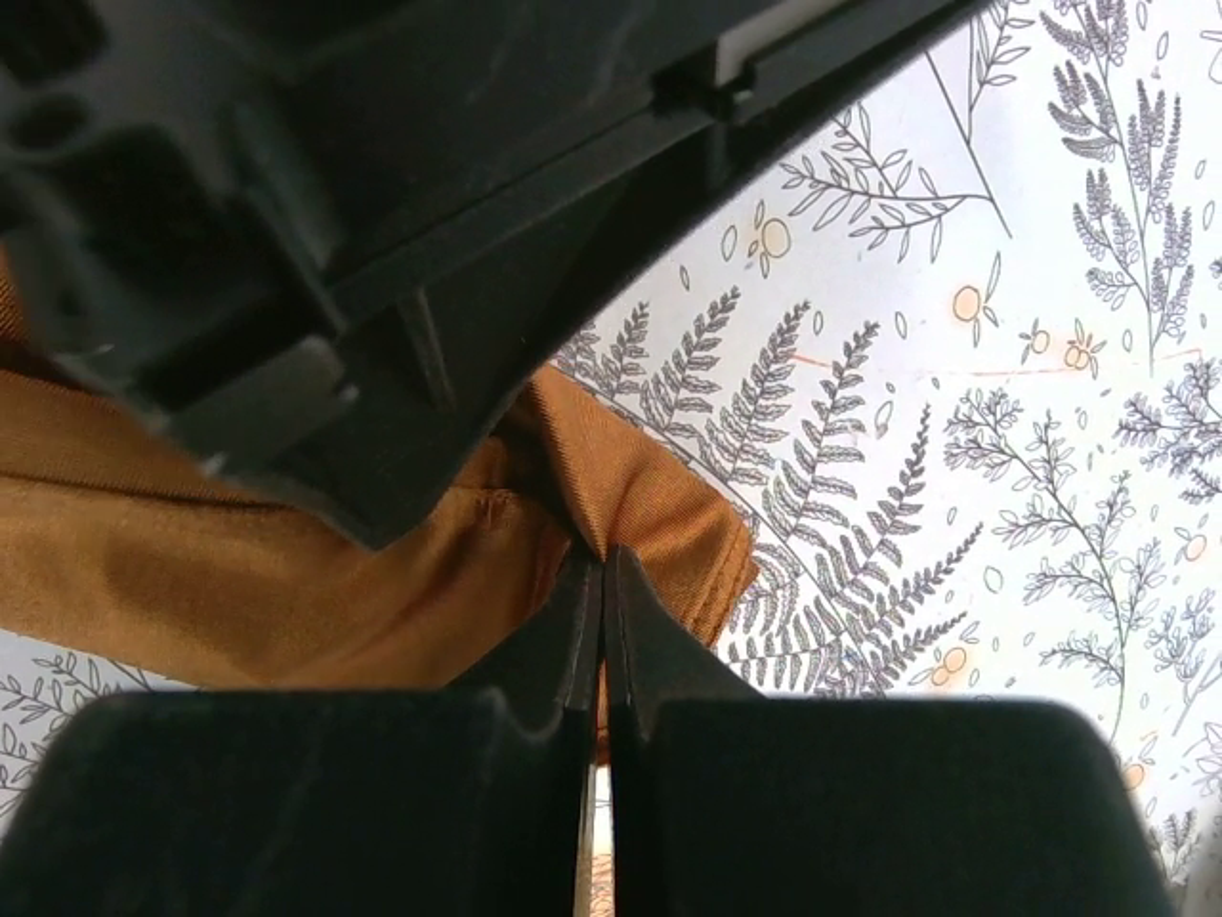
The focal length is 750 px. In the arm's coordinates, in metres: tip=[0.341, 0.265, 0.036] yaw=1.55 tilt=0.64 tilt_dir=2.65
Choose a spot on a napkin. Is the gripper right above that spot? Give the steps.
Napkin: at (659, 488)
Going straight down, the gripper lands at: (578, 527)
Gap right in the picture ≈ 0.015 m
Gap up in the picture ≈ 0.011 m
Picture right, in the arm's axes = (cos(yaw), sin(yaw)) = (cos(1.55), sin(1.55)) = (0.021, 1.000)
Picture up, in the arm's axes = (-sin(yaw), cos(yaw)) = (-1.000, 0.021)
Move = gap right × picture right + gap up × picture up = 0.015 × (0.021, 1.000) + 0.011 × (-1.000, 0.021) = (-0.011, 0.015) m
Goal = tip + move = (0.341, 0.265) + (-0.011, 0.015) = (0.330, 0.280) m
Length of the move = √((-0.011)² + 0.015²) = 0.019 m
Lined up (within 0.02 m)? 0.019 < 0.02, so yes
